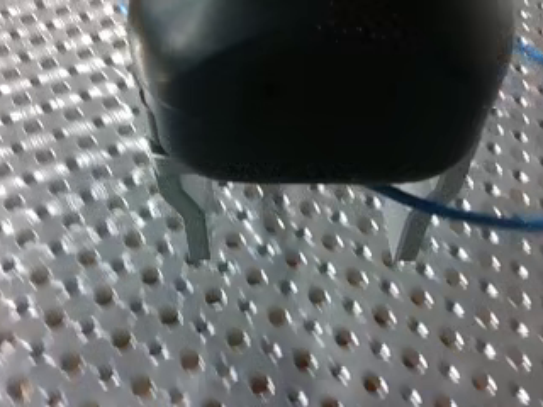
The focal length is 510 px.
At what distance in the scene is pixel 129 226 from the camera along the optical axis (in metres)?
0.23

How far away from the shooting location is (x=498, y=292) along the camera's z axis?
23.1 centimetres

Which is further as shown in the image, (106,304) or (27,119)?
(27,119)

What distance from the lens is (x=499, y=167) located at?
272 mm

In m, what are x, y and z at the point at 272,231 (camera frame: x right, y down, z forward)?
(0.000, 0.013, 0.237)

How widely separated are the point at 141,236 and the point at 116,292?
0.03 meters

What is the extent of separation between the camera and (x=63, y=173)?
0.24 meters

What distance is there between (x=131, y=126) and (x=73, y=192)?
0.155 feet

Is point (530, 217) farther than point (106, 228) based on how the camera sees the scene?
Yes

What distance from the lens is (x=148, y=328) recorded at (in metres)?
0.21

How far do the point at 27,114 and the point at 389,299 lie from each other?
199 mm

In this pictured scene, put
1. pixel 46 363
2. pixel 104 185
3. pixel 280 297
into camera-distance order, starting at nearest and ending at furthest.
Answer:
pixel 46 363 → pixel 280 297 → pixel 104 185

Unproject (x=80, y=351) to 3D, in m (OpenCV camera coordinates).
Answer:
(-0.074, 0.058, 0.199)

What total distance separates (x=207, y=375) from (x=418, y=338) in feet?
0.29

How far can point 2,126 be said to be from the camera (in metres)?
0.26

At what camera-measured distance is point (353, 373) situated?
0.671 ft

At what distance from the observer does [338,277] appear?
0.747 feet
